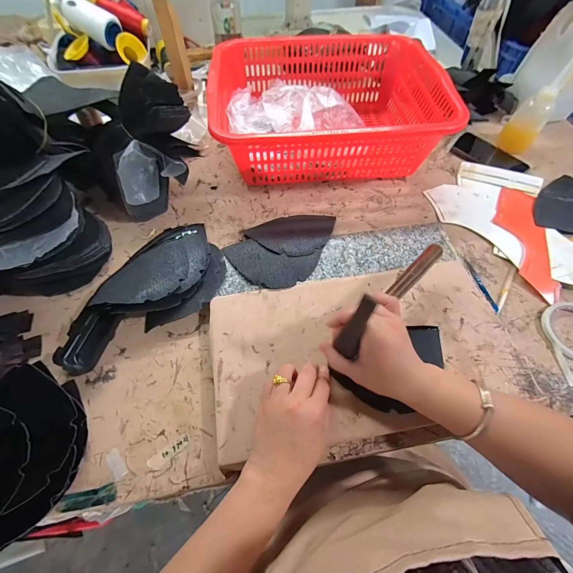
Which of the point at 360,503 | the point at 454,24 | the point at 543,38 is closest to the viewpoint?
the point at 360,503

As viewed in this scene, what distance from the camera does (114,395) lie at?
37.5 centimetres

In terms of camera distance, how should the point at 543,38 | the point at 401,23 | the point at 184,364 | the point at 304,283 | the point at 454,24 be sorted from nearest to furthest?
the point at 184,364
the point at 304,283
the point at 543,38
the point at 401,23
the point at 454,24

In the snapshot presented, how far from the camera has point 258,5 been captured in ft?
5.45

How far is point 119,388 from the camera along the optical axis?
380 mm

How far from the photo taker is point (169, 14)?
0.57 metres

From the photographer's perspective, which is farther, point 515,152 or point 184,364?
point 515,152

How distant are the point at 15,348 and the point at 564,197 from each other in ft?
3.06

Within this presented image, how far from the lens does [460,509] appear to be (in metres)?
0.21

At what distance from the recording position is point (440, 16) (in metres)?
0.95

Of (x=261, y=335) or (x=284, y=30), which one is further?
(x=284, y=30)

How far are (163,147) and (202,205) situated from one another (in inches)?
4.55

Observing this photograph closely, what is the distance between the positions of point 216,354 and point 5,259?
0.997 ft

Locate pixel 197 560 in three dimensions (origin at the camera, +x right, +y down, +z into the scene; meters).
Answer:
(-0.073, 0.224, 0.240)

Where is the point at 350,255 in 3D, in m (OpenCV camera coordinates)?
(0.104, -0.049, 0.471)

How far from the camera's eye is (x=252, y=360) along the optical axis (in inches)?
14.99

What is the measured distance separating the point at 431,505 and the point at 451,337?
0.23 m

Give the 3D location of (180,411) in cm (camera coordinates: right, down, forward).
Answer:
(-13.3, 15.6, 36.6)

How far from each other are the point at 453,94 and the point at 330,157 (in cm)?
22.8

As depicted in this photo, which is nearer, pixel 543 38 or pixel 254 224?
pixel 254 224

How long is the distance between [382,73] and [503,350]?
0.62m

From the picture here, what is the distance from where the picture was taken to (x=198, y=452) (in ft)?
1.13

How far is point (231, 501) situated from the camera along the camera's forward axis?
0.27 metres
